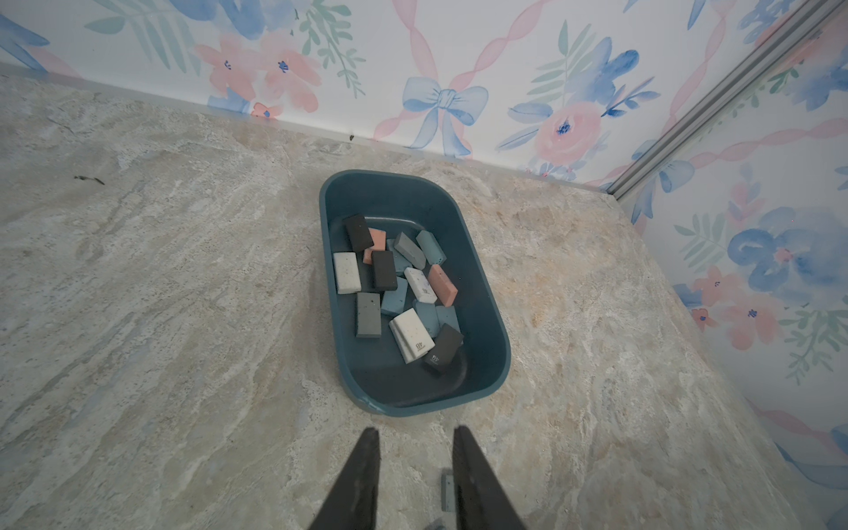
The distance from the fingertips to the pale blue eraser at (425, 238) is twelve inches.
